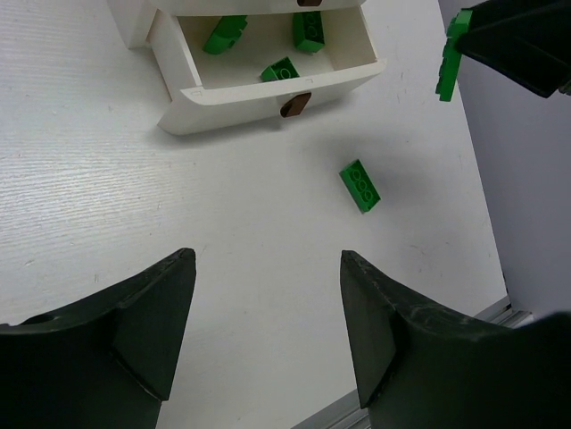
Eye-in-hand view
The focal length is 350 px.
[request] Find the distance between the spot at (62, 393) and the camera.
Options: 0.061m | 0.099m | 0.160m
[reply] 0.061m
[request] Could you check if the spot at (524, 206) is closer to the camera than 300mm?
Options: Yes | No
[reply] No
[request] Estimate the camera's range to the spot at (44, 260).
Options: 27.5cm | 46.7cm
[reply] 27.5cm
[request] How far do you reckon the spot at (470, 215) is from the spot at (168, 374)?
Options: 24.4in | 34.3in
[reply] 24.4in
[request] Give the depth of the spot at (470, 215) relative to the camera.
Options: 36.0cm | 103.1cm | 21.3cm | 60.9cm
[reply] 60.9cm
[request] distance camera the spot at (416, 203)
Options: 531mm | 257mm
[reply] 531mm
